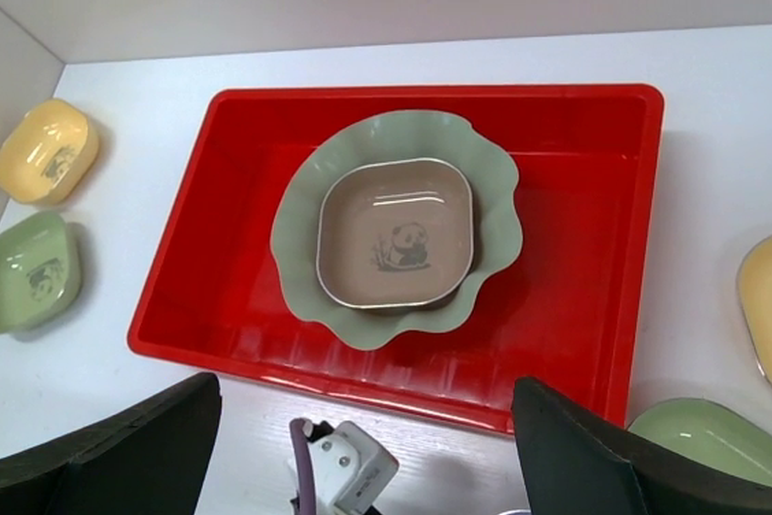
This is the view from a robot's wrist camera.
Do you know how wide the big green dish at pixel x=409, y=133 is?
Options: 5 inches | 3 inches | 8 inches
8 inches
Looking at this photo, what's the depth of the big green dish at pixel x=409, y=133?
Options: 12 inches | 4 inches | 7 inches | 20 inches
20 inches
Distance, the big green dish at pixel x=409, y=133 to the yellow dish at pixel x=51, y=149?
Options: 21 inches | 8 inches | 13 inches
21 inches
